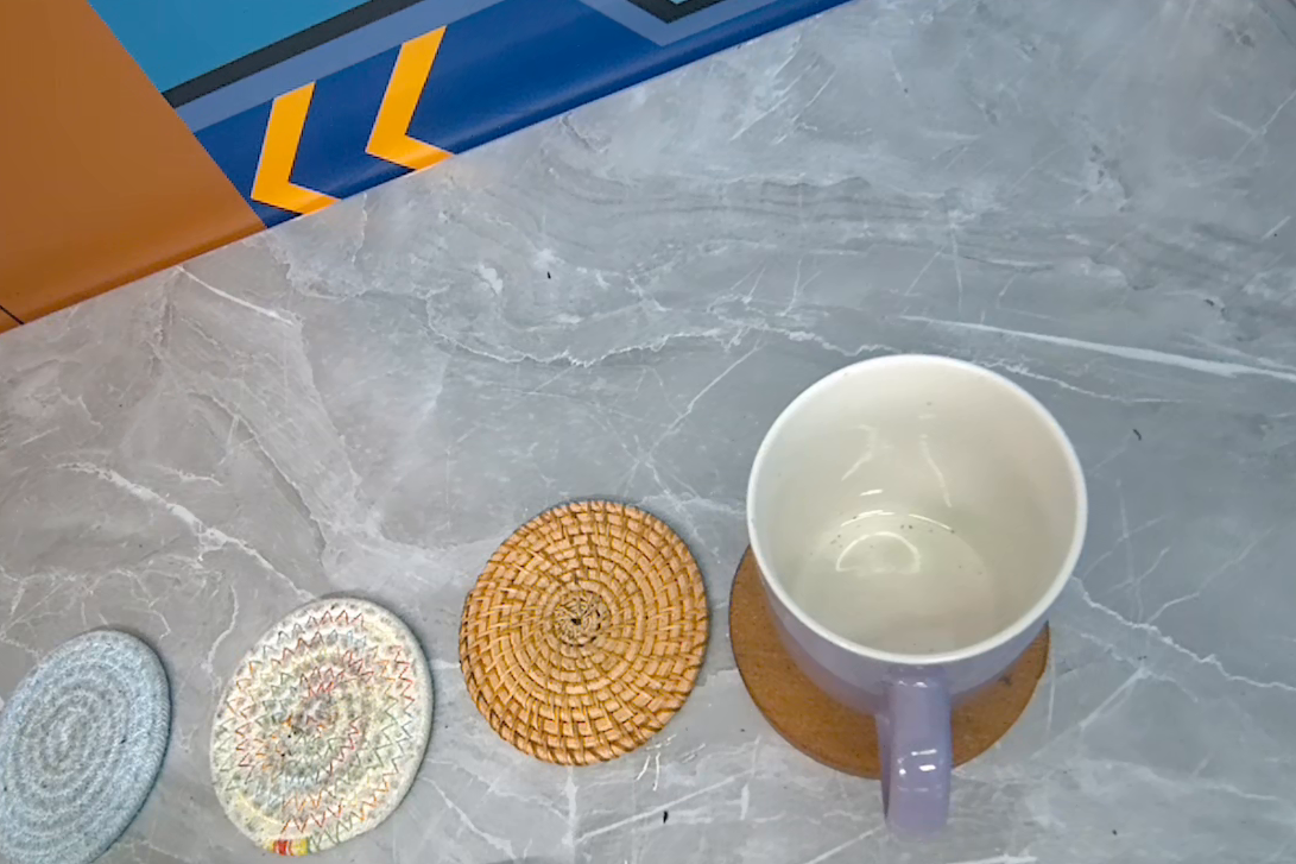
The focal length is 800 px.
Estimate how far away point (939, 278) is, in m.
0.355
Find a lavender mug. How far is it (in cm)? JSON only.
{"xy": [918, 496], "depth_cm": 27.9}
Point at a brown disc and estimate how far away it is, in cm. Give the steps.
Location: (586, 610)
Edges: (492, 726), (679, 539)
Size in pixels = sqrt((679 - 492)^2 + (726 - 539)^2) = 264 px
True size: about 10.6 cm
Distance = focal length * true size / size in pixels = 800 * 10.6 / 264 = 32.1 cm
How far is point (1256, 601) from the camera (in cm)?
27.2
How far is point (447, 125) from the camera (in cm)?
49.8
